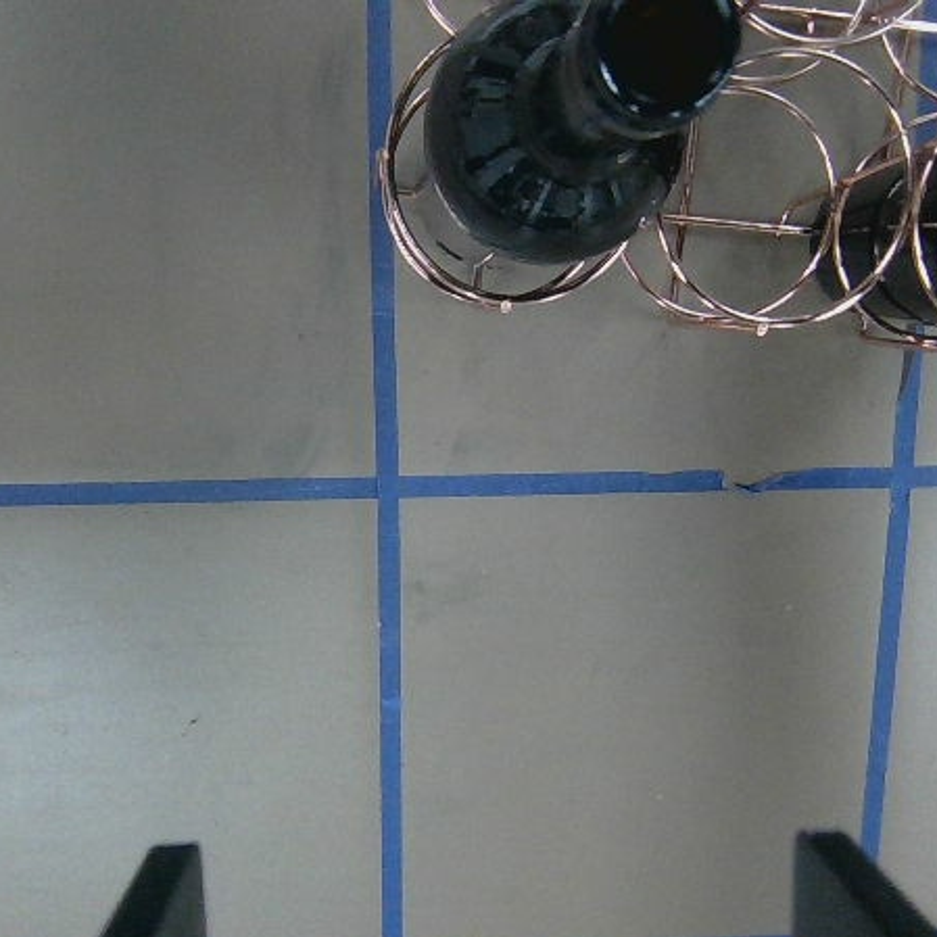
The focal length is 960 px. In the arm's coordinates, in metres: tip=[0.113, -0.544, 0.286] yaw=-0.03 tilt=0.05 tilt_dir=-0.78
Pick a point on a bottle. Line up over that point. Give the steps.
Bottle: at (585, 172)
Spot straight below the gripper: (427, 551)
Error right in the picture ≈ 0.033 m
Error up in the picture ≈ 0.128 m
Picture right, in the arm's axes = (cos(yaw), sin(yaw)) = (cos(-0.03), sin(-0.03)) = (1.000, -0.030)
Picture up, in the arm's axes = (-sin(yaw), cos(yaw)) = (0.030, 1.000)
Move = error right × picture right + error up × picture up = 0.033 × (1.000, -0.030) + 0.128 × (0.030, 1.000) = (0.037, 0.127) m
New position = tip + move = (0.113, -0.544) + (0.037, 0.127) = (0.150, -0.417) m
Length of the move = √(0.037² + 0.127²) = 0.132 m
Lined up to begin with (within 0.02 m)? 0.132 ≥ 0.02, so no
